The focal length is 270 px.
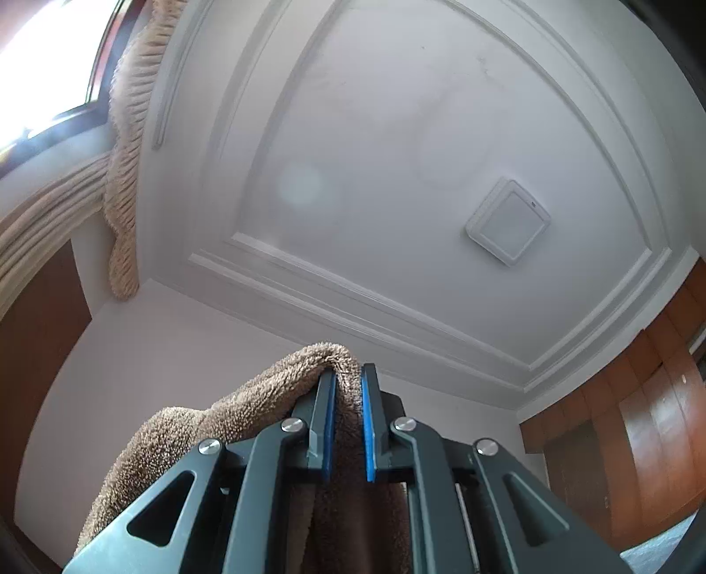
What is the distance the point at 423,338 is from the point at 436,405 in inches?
33.61

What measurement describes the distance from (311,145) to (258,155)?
31.9 cm

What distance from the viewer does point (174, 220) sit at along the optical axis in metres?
1.595

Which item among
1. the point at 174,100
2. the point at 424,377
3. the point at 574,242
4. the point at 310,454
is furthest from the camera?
the point at 424,377

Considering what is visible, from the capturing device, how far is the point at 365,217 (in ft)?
5.230

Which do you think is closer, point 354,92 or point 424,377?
point 354,92

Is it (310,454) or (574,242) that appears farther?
(574,242)

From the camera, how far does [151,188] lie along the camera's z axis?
55.46 inches

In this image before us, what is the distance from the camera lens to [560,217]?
1.366 meters

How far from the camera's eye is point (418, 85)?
101.8 centimetres

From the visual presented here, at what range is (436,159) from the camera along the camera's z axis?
129.0 cm

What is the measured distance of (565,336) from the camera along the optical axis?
7.034ft

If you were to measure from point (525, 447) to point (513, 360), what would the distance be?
1488 mm

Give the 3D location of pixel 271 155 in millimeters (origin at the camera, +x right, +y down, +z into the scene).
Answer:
(-446, -841, 1347)

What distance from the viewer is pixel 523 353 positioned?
236.6 centimetres

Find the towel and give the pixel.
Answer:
(185,424)

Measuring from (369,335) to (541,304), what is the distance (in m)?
1.539

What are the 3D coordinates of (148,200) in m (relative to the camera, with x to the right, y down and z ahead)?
(-1.441, -0.728, 1.453)
